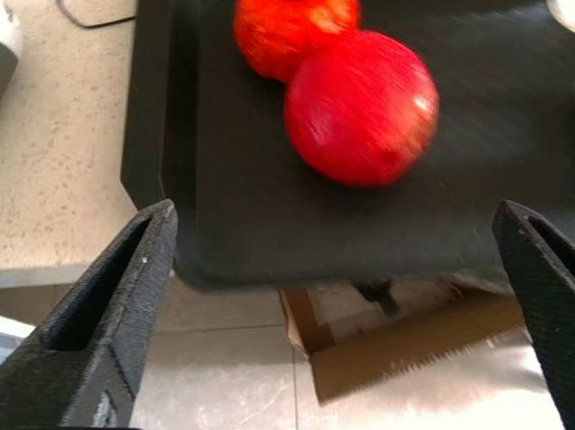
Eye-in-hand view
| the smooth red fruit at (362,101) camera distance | 246mm. |
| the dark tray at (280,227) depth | 294mm. |
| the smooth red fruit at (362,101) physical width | 84mm. |
